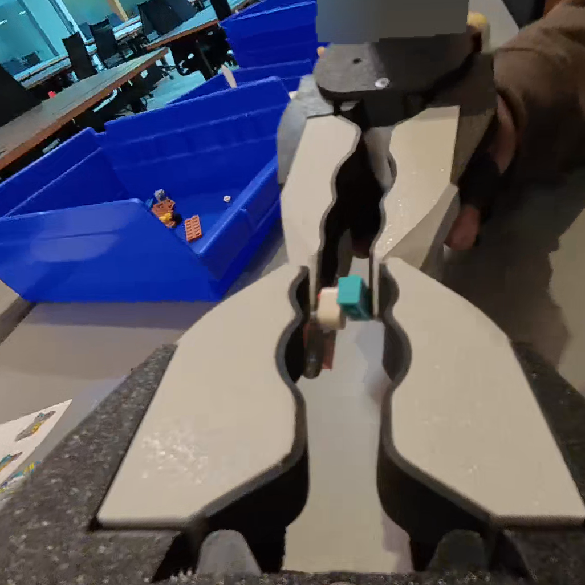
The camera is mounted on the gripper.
depth to pixel <327, 499> - 21 cm
farther object (pixel <367, 537> | pixel <25, 121>) - pixel <25, 121>
foreground pick, pixel <206, 388> vs pixel <245, 276> - pixel <206, 388>
pixel <552, 204> camera distance - 30 cm
